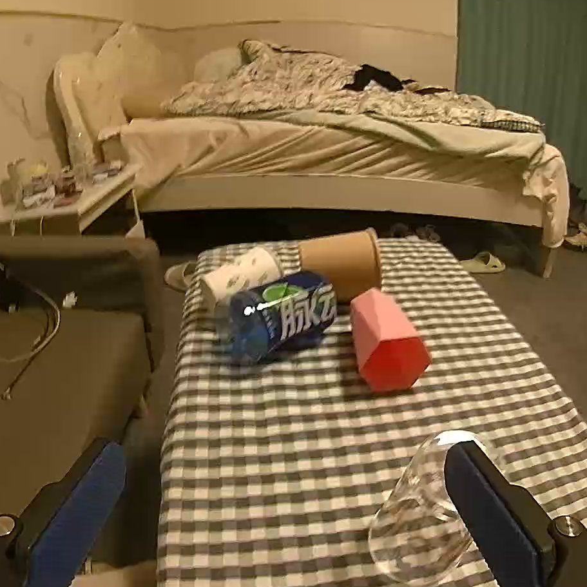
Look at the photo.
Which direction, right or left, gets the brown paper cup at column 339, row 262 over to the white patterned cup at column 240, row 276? Left
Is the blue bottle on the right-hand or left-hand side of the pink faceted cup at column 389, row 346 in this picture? Left
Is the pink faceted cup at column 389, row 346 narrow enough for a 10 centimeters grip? Yep
